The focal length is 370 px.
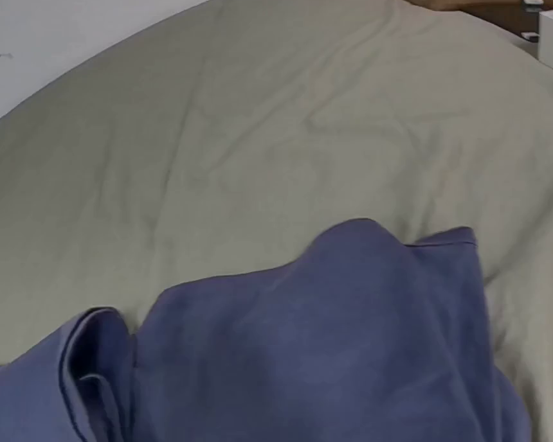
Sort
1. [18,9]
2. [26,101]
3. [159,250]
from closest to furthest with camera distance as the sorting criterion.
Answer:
[159,250]
[18,9]
[26,101]

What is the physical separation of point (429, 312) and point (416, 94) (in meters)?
0.255

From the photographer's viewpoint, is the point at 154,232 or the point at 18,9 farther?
the point at 18,9

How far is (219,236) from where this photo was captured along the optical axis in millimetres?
278

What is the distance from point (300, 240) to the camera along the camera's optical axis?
10.09 inches

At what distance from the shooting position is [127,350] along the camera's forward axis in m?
0.206

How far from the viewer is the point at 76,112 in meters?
0.606

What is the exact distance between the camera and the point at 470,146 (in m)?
0.285

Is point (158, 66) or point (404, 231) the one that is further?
point (158, 66)

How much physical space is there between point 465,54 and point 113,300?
18.63 inches

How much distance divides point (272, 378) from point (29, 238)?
354 mm

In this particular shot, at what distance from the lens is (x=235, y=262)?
25.7 centimetres

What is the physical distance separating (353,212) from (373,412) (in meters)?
0.145

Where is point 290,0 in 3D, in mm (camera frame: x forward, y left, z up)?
(690, -49, 460)

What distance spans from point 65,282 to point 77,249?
39 mm

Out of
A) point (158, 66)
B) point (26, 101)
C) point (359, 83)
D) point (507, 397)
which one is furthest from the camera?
point (26, 101)

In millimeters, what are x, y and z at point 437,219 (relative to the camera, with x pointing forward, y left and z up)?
(242, -111, 5)

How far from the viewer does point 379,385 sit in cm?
15.7

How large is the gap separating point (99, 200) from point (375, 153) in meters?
0.280

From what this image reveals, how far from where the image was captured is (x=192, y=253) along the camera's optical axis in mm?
273

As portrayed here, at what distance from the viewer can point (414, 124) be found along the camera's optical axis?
1.041 feet

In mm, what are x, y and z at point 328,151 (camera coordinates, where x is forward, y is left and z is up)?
(316, -45, 60)
